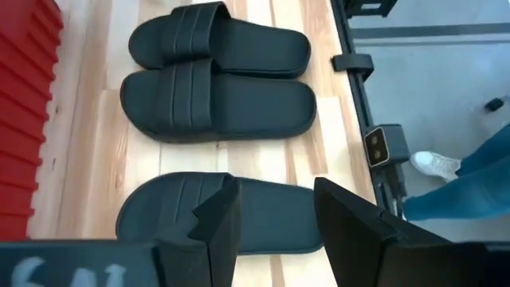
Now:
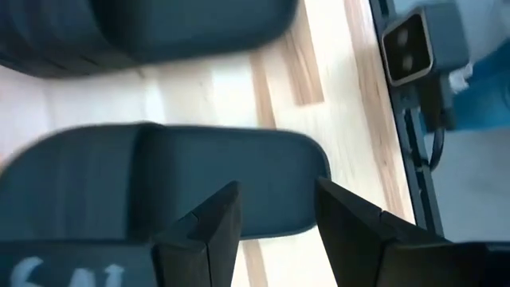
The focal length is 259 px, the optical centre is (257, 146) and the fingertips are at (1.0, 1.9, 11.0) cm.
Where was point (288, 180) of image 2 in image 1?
[303, 217]
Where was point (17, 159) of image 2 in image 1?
[138, 189]
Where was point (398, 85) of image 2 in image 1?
[372, 167]
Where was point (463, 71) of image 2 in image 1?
[408, 164]
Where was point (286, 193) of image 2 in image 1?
[302, 225]
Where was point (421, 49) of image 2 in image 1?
[383, 148]
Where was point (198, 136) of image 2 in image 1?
[252, 185]
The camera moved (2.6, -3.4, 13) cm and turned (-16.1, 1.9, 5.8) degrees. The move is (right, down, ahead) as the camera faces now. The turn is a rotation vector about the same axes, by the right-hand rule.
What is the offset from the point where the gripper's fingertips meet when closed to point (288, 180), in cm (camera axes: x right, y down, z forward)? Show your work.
Match in image 1: (303, 217)
Lens distortion: small
With the camera's turn undone = (303, 217) rotated by (16.1, -1.9, -5.8) degrees = (296, 138)
Parallax in y = 138 - 180 = -42 px
Pixels from centre = 138 - 146 = -8 px
Depth = (focal length * move down - pixels from centre * move ahead) / parallax = (259 * (-3.4) - (-8) * 13) / (-42) = (-880.6 - (-104)) / (-42) = -776.6 / (-42) = 18.5 cm
Right of the camera = (x - centre x) * depth / focal length = (288 - 257) * 18.5 / 259 = 2.2 cm
Down from the camera = (y - centre y) * depth / focal length = (180 - 146) * 18.5 / 259 = 2.4 cm
Offset = (right, down, depth) - fingertips = (2.2, 2.4, 18.5) - (1.0, 1.9, 11.0) = (1.2, 0.5, 7.5) cm
Is that point where the fingertips would close? no
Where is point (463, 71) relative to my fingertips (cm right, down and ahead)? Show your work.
Match in image 1: (408, 164)
Lens distortion: small
With the camera's turn undone = (408, 164) rotated by (16.1, -1.9, -5.8) degrees = (398, 76)
Parallax in x = 398 - 463 = -65 px
Pixels from centre = 398 - 257 = 141 px
Depth = (focal length * move right - pixels from centre * move ahead) / parallax = (259 * 2.6 - 141 * 13) / (-65) = (673.4 - 1833) / (-65) = -1159.6 / (-65) = 17.8 cm
Right of the camera ≈ 14.4 cm
Down from the camera ≈ -5.2 cm
Offset = (right, down, depth) - fingertips = (14.4, -5.2, 17.8) - (1.0, 1.9, 11.0) = (13.4, -7.1, 6.8) cm
Is that point where the fingertips would close? no
